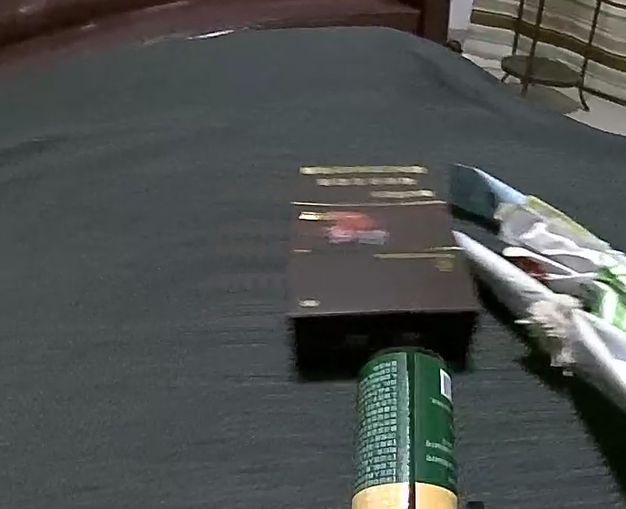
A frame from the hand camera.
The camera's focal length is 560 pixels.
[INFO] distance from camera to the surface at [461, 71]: 44.4 cm
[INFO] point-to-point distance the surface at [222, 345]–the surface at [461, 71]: 36.1 cm
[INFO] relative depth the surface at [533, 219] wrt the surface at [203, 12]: -145.7 cm
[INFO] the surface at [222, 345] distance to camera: 17.1 cm
